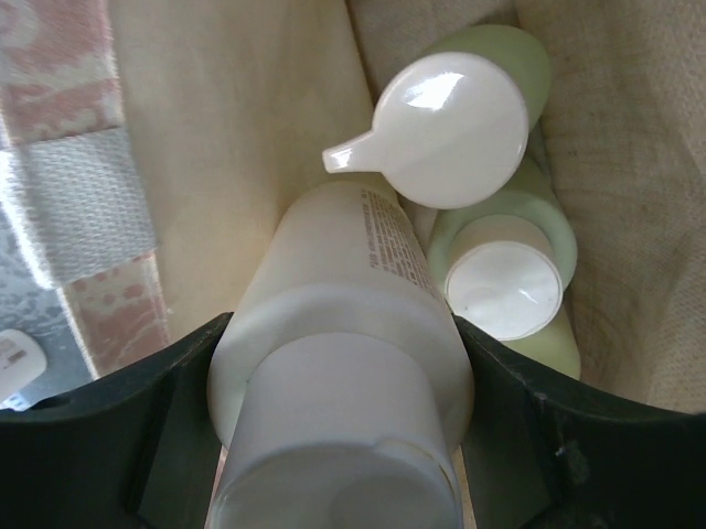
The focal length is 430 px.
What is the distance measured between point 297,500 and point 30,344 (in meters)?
0.560

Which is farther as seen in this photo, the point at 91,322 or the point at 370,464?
the point at 91,322

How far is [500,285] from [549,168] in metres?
0.145

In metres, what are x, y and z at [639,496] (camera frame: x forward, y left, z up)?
(0.053, -0.036, -0.028)

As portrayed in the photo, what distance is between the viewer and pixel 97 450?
2.60 inches

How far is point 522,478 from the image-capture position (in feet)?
0.266

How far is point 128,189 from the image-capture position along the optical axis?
12.4 centimetres

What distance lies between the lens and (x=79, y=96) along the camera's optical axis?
11.3 centimetres

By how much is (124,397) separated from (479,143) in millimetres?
116

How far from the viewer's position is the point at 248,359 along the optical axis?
100 mm

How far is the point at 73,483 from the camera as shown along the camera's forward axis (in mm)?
62

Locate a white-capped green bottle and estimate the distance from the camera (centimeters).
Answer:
[502,289], 18.1 centimeters

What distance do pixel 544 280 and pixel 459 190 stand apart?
0.207ft

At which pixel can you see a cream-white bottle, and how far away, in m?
(342, 364), 0.086 m

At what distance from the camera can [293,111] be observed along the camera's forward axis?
194 mm

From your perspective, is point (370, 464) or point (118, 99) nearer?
point (370, 464)

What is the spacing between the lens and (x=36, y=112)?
0.348 ft

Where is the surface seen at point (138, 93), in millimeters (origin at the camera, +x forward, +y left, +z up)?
(125, 61, 51)

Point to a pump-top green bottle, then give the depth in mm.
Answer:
[452, 127], 133 mm

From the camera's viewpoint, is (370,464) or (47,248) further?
(47,248)
